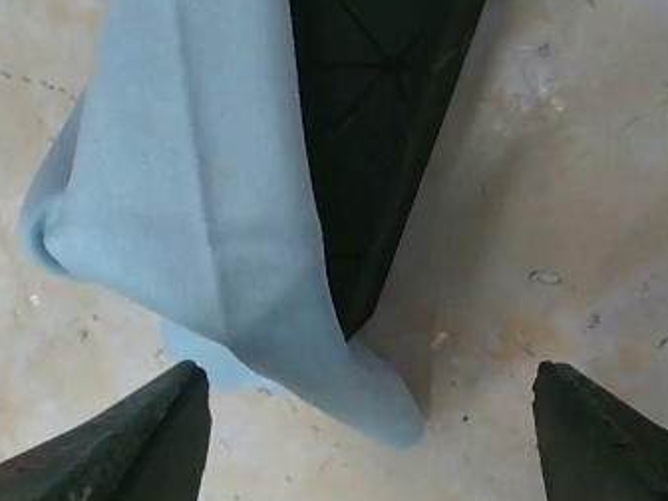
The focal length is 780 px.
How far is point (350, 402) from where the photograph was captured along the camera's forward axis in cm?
14.7

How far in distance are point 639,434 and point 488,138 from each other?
7.2 centimetres

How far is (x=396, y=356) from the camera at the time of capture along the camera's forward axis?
17.2 centimetres

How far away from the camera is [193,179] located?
0.13 m

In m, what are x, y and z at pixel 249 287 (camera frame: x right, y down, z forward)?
(-0.014, 0.006, 0.129)

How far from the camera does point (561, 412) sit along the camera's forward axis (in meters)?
0.12

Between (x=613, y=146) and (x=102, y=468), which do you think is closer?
(x=102, y=468)

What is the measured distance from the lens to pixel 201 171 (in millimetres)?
127

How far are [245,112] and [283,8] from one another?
0.02m

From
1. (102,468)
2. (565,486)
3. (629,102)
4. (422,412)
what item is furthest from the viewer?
(422,412)

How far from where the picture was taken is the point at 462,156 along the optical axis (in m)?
0.16

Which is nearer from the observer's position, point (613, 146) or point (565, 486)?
point (565, 486)

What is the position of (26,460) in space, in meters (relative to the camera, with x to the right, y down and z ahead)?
(-0.038, 0.026, 0.099)

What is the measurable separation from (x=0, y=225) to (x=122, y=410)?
10.6cm

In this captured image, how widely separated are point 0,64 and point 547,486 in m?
0.16

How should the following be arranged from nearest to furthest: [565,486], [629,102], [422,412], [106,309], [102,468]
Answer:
1. [102,468]
2. [565,486]
3. [629,102]
4. [422,412]
5. [106,309]

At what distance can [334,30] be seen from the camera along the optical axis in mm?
124

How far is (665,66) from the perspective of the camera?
5.52 inches

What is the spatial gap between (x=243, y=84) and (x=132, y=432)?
2.11 inches

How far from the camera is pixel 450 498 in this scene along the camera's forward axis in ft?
0.57

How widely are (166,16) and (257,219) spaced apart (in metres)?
0.03

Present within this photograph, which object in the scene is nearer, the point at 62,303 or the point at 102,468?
the point at 102,468

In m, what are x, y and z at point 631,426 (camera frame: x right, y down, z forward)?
(0.042, 0.025, 0.105)
